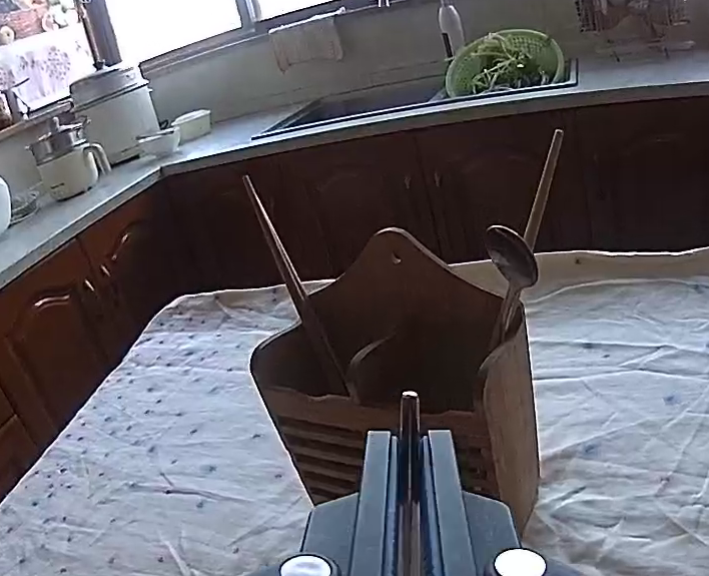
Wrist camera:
<question>Give me the range from the camera to pixel (121, 473). Measure in m. A rough figure will do. Reply in plain English.</question>
<answer>In this image, the depth of pixel (121, 473) is roughly 0.5 m.</answer>
<question>How far is pixel (545, 234) located from pixel (359, 12) (m)? A rough figure will do. Reply in plain English.</question>
<answer>As the crow flies, pixel (545, 234) to pixel (359, 12) is 0.9 m.</answer>
<question>Who's farther from the camera here, pixel (420, 173) or pixel (7, 9)? Reply in plain English.</question>
<answer>Depth comparison of pixel (420, 173) and pixel (7, 9): the farther is pixel (7, 9).</answer>
<question>Distance of pixel (545, 234) from the lens (m)? A rough figure will do. Reply in plain English.</question>
<answer>Pixel (545, 234) has a depth from the camera of 1.3 m.</answer>
<question>Answer this for the image: pixel (638, 65) closer to the camera than pixel (133, 159)? Reply YES or NO.</question>
<answer>YES.</answer>
<question>the depth at pixel (359, 12) (m)? A rough figure will do. Reply in plain English.</question>
<answer>In camera coordinates, pixel (359, 12) has a depth of 1.8 m.</answer>
<question>Determine the distance from pixel (638, 65) to pixel (7, 9). Measure in m. A rough figure will do. Reply in plain English.</question>
<answer>Going straight from pixel (638, 65) to pixel (7, 9) covers 2.1 m.</answer>
